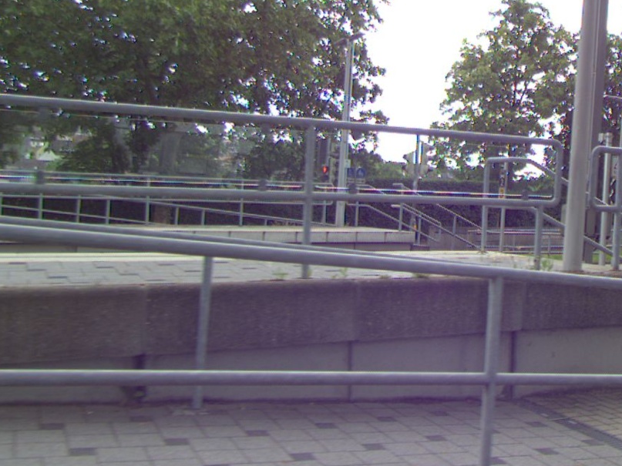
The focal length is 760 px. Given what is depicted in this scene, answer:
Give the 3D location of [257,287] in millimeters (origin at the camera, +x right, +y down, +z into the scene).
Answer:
(-280, 290, 4314)

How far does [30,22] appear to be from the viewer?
68.2 ft

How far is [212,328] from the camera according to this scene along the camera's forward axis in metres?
4.25

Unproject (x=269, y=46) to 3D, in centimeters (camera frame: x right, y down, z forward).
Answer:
(-107, -490, 2115)

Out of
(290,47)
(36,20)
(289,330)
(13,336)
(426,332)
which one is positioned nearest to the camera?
(13,336)

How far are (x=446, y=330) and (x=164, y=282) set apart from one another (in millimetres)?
1712

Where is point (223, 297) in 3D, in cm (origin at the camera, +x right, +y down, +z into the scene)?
(-45, 33, 423)

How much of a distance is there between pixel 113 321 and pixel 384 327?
1533mm

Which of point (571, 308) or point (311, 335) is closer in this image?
point (311, 335)

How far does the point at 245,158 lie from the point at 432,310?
99.2 ft

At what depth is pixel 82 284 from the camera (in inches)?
164

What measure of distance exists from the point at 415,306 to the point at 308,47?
17.4 m

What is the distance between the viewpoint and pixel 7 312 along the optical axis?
3913 millimetres

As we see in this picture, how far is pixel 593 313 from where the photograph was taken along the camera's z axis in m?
5.12

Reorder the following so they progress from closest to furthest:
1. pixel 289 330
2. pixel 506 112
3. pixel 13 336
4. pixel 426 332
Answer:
pixel 13 336 < pixel 289 330 < pixel 426 332 < pixel 506 112

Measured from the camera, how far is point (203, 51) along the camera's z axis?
20447 mm

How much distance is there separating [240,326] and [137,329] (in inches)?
20.7

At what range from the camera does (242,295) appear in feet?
14.1

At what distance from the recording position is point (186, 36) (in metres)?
19.3

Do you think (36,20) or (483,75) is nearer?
(36,20)

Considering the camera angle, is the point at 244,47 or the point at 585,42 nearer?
the point at 585,42

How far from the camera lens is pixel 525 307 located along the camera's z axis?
16.2 feet

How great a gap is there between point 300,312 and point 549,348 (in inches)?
74.3
